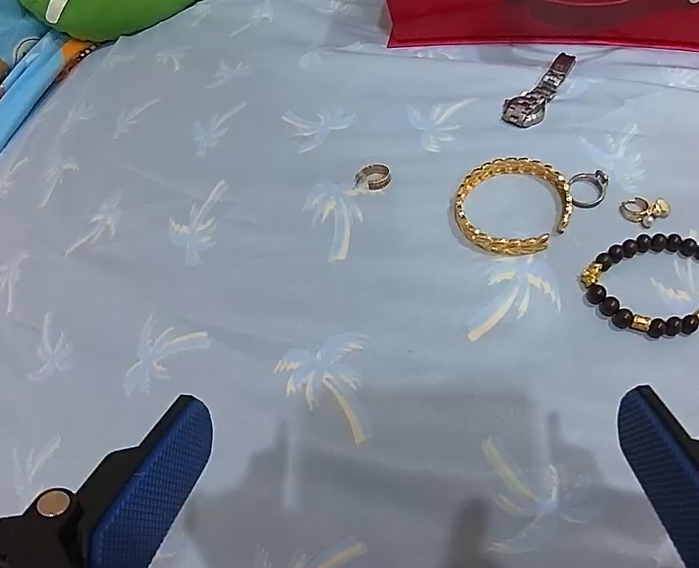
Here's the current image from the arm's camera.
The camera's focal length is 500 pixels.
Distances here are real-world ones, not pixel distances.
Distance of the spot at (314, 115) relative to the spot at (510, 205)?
Roughly 14.7 cm.

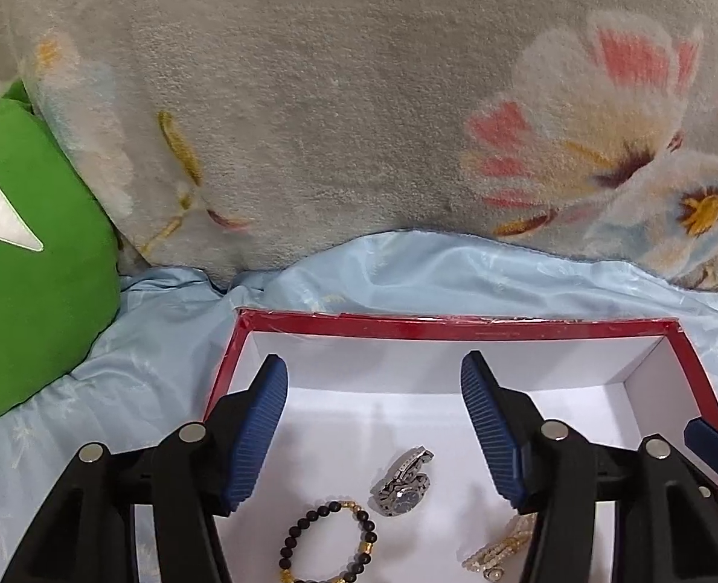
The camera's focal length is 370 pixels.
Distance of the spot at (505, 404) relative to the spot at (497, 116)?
Roughly 20.2 cm.

